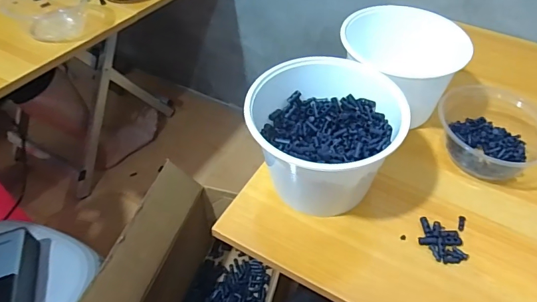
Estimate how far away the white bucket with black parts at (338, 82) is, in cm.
44.6
